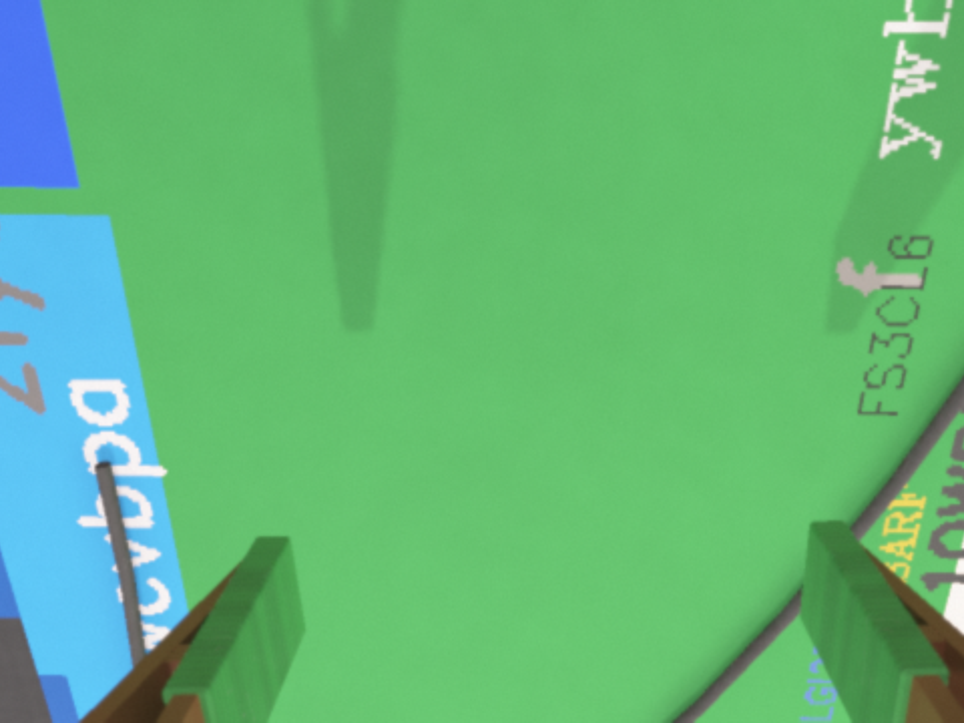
how far is the spot at 117,137 off the gripper centerline, left or right?
Left 7.7 cm
Is the gripper to the left of the spot at 406,43 in the image?
No
tcp to the spot at 117,137 along the approach axis, how far
3.4 cm
In the gripper's own coordinates, how far up or down is the spot at 406,43 from its approach axis?
Up 8.4 cm
Determine the vertical component, in the gripper camera image, of the spot at 117,137's offset from the gripper's pointing line.
Up 6.8 cm
How far is the spot at 406,43 in front of your fingers, counting only the gripper's forward direction?
3.2 cm
